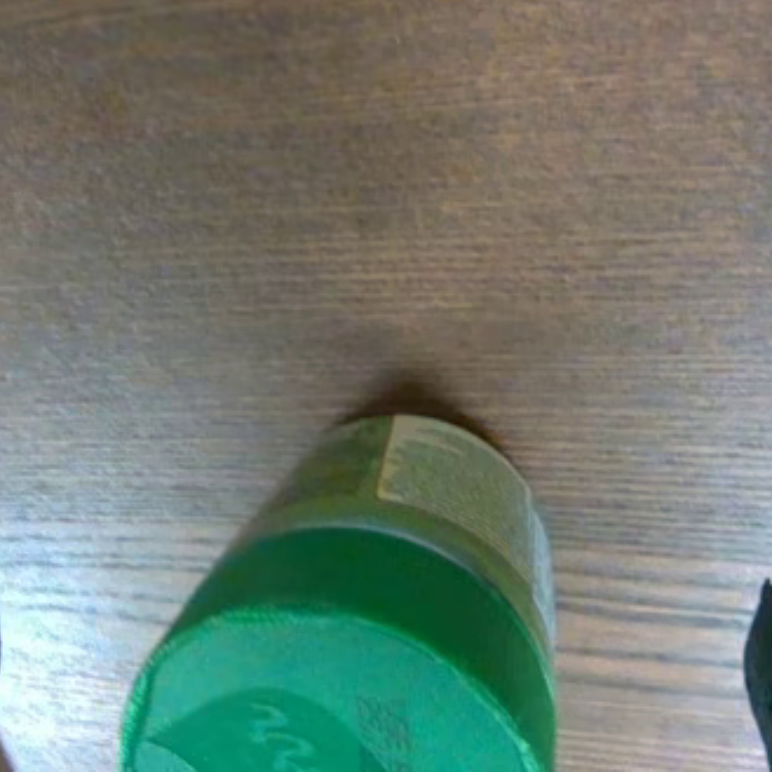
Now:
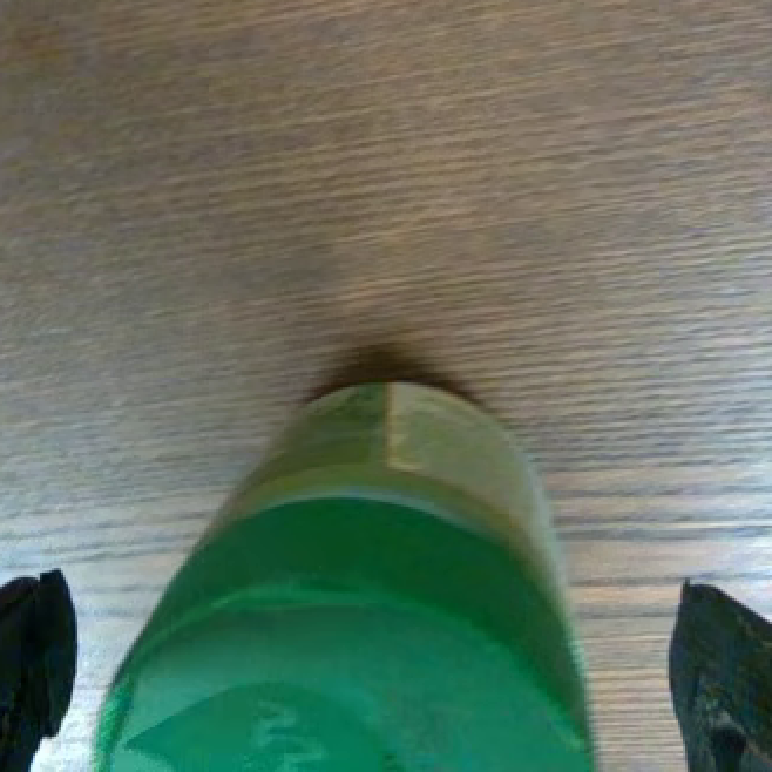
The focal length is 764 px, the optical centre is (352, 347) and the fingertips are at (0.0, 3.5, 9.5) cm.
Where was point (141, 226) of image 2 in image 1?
[179, 284]
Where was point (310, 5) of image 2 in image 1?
[344, 111]
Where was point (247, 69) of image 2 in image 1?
[283, 159]
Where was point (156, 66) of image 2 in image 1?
[204, 148]
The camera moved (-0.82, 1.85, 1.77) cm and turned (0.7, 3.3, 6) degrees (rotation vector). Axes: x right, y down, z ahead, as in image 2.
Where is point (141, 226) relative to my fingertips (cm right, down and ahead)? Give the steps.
In image 1: (179, 284)
Lens distortion: small
Without the rotation = (179, 284) rotated by (-0.7, -3.3, -6) degrees = (127, 314)
Shift in y = 314 - 226 = 88 px
Pixels from centre = 314 - 347 = -33 px
Depth = (focal length * move down - pixels from centre * move ahead) / shift = (764 * 1.85 - (-33) * 1.77) / 88 = (1413.4 - (-58.41)) / 88 = 1471.81 / 88 = 16.7 cm
Right of the camera = (x - centre x) * depth / focal length = (141 - 352) * 16.7 / 764 = -4.6 cm
Down from the camera = (y - centre y) * depth / focal length = (226 - 347) * 16.7 / 764 = -2.6 cm
Offset = (right, down, depth) - fingertips = (-4.6, -2.6, 16.7) - (0.0, 3.5, 9.5) = (-4.6, -6.1, 7.2) cm
Would the fingertips close on that exact spot? no
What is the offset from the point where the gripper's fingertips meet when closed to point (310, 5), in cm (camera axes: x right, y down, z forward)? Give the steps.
In image 1: (344, 111)
Lens distortion: small
Without the rotation = (344, 111) rotated by (-0.7, -3.3, -6) degrees = (276, 125)
Shift in y = 125 - 5 = 120 px
Pixels from centre = 125 - 347 = -222 px
Depth = (focal length * move down - pixels from centre * move ahead) / shift = (764 * 1.85 - (-222) * 1.77) / 120 = (1413.4 - (-392.94)) / 120 = 1806.34 / 120 = 15.1 cm
Right of the camera = (x - centre x) * depth / focal length = (310 - 352) * 15.1 / 764 = -0.8 cm
Down from the camera = (y - centre y) * depth / focal length = (5 - 347) * 15.1 / 764 = -6.8 cm
Offset = (right, down, depth) - fingertips = (-0.8, -6.8, 15.1) - (0.0, 3.5, 9.5) = (-0.8, -10.3, 5.6) cm
Would the fingertips close on that exact spot? no
